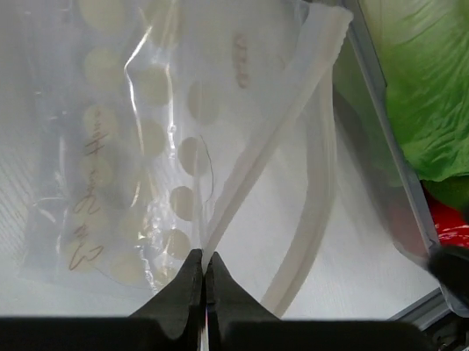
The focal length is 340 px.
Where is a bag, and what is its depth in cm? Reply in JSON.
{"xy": [169, 100], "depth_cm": 23.4}
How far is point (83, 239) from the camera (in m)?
0.241
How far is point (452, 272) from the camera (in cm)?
11.0
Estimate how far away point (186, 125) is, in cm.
24.4
